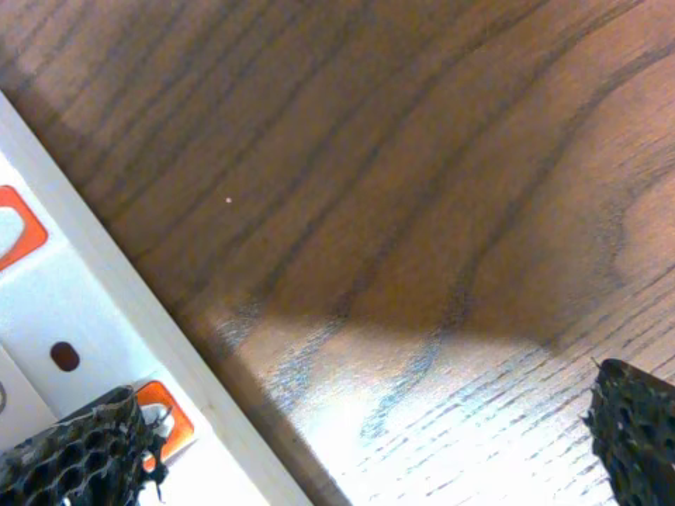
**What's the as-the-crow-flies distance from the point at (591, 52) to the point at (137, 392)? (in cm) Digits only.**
13.0

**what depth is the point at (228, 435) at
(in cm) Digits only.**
10.8

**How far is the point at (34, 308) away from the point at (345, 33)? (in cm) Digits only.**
9.4

